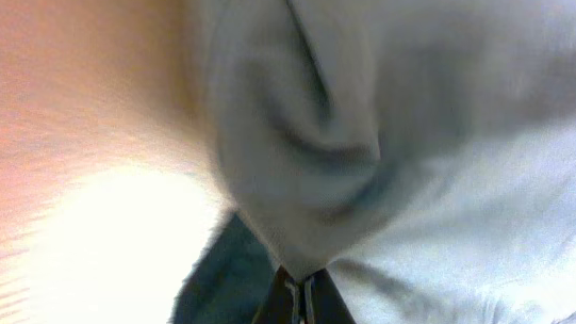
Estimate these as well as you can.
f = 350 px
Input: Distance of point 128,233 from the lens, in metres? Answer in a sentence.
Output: Point 128,233 sits 0.154 m from the camera.
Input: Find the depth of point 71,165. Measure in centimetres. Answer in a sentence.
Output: Point 71,165 lies at roughly 14.4 cm from the camera.
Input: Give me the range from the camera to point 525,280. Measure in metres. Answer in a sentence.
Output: In camera coordinates, point 525,280 has a depth of 0.216 m.
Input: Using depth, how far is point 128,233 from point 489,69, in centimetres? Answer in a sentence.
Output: Point 489,69 lies at a distance from point 128,233 of about 19.5 cm.
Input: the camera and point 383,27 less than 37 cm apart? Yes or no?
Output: Yes
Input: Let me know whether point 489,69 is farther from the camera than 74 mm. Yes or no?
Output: Yes
